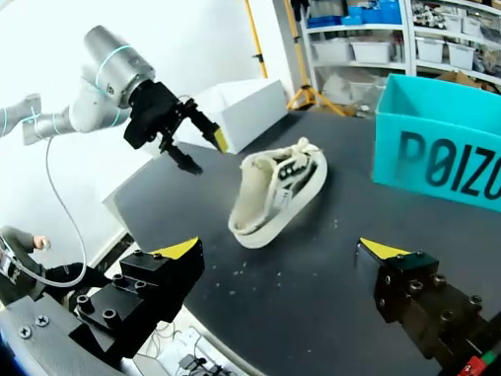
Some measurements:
true width of the shoe @ column 275, row 188	139 mm
the shoe @ column 275, row 188 z-depth	345 mm
depth of the shoebox @ column 458, row 168	265 mm
